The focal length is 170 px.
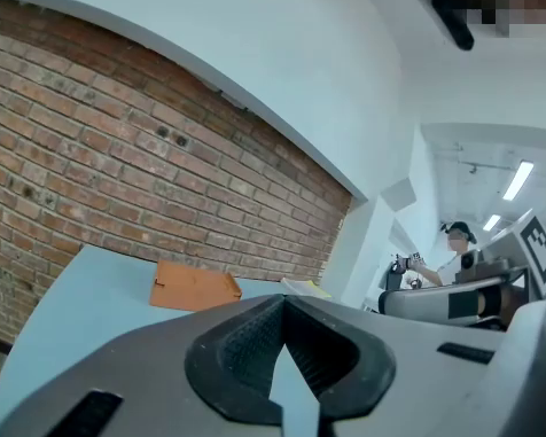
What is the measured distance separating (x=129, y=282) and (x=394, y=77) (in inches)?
79.20

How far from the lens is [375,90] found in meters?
0.847

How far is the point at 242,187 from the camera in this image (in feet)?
2.244

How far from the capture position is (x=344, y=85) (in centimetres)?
68.9

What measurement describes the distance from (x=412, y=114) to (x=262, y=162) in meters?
1.209

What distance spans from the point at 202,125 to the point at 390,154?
1.124 meters

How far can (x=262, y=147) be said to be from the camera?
690 millimetres

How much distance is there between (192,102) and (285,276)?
91.2 centimetres

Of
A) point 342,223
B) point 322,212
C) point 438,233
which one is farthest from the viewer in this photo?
point 438,233

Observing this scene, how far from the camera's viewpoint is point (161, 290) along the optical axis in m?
0.358

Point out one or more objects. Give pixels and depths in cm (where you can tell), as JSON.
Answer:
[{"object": "orange flat box", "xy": [194, 288], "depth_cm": 40.2}, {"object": "brick wall", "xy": [83, 138]}]

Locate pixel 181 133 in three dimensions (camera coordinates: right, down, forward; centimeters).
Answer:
(-31.1, -28.6, 51.2)

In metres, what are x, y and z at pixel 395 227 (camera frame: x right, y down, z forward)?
(1.264, 0.103, 1.563)

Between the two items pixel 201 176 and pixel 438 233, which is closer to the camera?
pixel 201 176

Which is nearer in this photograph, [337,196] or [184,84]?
[184,84]

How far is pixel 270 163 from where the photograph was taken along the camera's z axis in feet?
2.386

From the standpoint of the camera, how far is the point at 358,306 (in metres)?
1.150

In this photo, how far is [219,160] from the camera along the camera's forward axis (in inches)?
23.95
